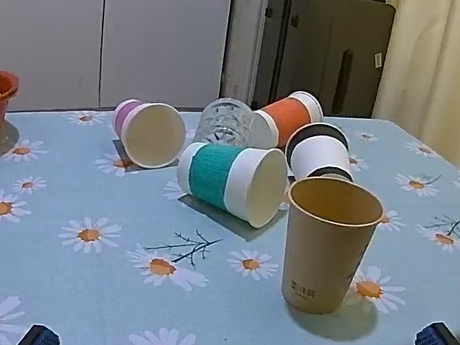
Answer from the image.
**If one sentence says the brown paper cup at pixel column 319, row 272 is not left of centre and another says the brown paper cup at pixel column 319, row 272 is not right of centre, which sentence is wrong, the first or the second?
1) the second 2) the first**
1)

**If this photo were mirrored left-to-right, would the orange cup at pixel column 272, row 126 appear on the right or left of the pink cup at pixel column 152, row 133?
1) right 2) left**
2)

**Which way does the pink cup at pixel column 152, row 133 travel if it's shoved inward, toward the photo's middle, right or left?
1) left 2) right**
2)

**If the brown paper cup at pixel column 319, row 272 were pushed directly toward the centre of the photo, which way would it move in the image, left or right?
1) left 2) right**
1)

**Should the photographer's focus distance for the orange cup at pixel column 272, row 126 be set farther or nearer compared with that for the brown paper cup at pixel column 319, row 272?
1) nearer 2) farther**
2)

